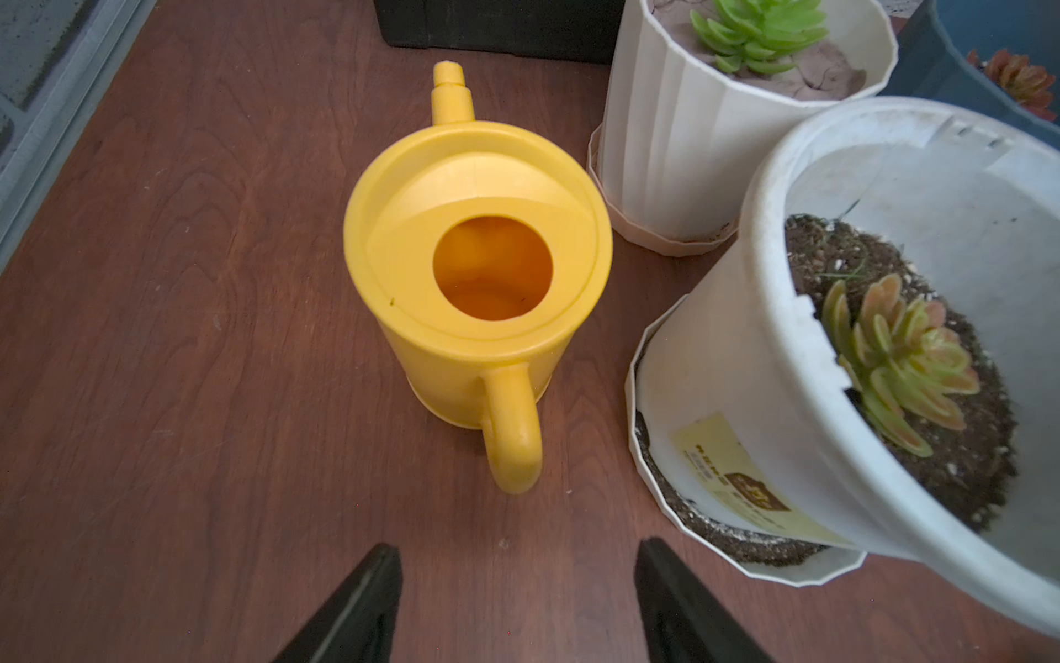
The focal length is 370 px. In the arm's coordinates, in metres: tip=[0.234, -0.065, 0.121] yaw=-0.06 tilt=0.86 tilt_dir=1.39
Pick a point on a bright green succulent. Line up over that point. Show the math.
Bright green succulent: at (763, 31)
Where the gripper would land: (492, 527)
Offset right in the picture ≈ 0.122 m
Offset up in the picture ≈ 0.217 m
Picture right, in the arm's axes = (cos(yaw), sin(yaw)) = (cos(-0.06), sin(-0.06)) = (0.998, -0.060)
Picture up, in the arm's axes = (-sin(yaw), cos(yaw)) = (0.060, 0.998)
Move = offset right × picture right + offset up × picture up = 0.122 × (0.998, -0.060) + 0.217 × (0.060, 0.998) = (0.135, 0.209) m
Target = tip + move = (0.234, -0.065) + (0.135, 0.209) = (0.369, 0.144) m
Distance to move = √(0.135² + 0.209²) = 0.249 m
Lined up to begin with (within 0.02 m)? 0.249 ≥ 0.02, so no
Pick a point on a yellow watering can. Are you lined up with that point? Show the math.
Yellow watering can: at (476, 233)
Where the gripper would land: (492, 527)
Offset right in the picture ≈ -0.016 m
Offset up in the picture ≈ 0.095 m
Picture right, in the arm's axes = (cos(yaw), sin(yaw)) = (cos(-0.06), sin(-0.06)) = (0.998, -0.060)
Picture up, in the arm's axes = (-sin(yaw), cos(yaw)) = (0.060, 0.998)
Move = offset right × picture right + offset up × picture up = -0.016 × (0.998, -0.060) + 0.095 × (0.060, 0.998) = (-0.010, 0.096) m
Target = tip + move = (0.234, -0.065) + (-0.010, 0.096) = (0.224, 0.031) m
Distance to move = √((-0.010)² + 0.096²) = 0.097 m
Lined up (within 0.02 m)? 0.097 ≥ 0.02, so no
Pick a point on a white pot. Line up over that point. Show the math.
White pot: at (933, 171)
Where the gripper would land: (492, 527)
Offset right in the picture ≈ 0.167 m
Offset up in the picture ≈ 0.127 m
Picture right, in the arm's axes = (cos(yaw), sin(yaw)) = (cos(-0.06), sin(-0.06)) = (0.998, -0.060)
Picture up, in the arm's axes = (-sin(yaw), cos(yaw)) = (0.060, 0.998)
Move = offset right × picture right + offset up × picture up = 0.167 × (0.998, -0.060) + 0.127 × (0.060, 0.998) = (0.174, 0.117) m
Target = tip + move = (0.234, -0.065) + (0.174, 0.117) = (0.408, 0.052) m
Distance to move = √(0.174² + 0.117²) = 0.210 m
Lined up to begin with (within 0.02 m)? 0.210 ≥ 0.02, so no
